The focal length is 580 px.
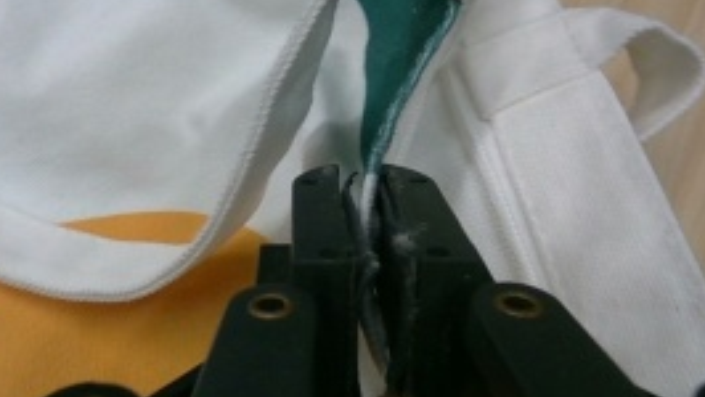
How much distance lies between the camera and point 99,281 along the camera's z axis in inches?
4.99

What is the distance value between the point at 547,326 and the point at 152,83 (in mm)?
133

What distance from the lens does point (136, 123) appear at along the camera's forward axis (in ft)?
0.521

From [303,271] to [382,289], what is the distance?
0.62 inches

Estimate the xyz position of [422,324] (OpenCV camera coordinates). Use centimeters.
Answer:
(0.9, 1.6, 7.6)

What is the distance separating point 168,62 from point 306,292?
11.6 centimetres

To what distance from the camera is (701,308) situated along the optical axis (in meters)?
0.118

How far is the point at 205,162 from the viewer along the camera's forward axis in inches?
6.17

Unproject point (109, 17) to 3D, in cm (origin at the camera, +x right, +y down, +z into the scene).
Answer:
(-7.3, -5.5, 16.6)

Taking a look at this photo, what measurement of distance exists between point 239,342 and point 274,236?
0.078 m

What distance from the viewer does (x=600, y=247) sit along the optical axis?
0.122 metres

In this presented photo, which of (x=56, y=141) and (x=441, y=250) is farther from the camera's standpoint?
(x=56, y=141)

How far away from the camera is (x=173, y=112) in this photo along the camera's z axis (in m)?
0.161

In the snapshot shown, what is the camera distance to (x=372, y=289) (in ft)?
0.291

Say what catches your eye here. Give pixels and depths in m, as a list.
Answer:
- bag (83, 93): 0.159 m
- handle strap (653, 59): 0.156 m

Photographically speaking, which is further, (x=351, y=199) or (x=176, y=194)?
(x=176, y=194)

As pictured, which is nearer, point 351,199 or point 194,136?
point 351,199

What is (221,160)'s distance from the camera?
0.157 meters
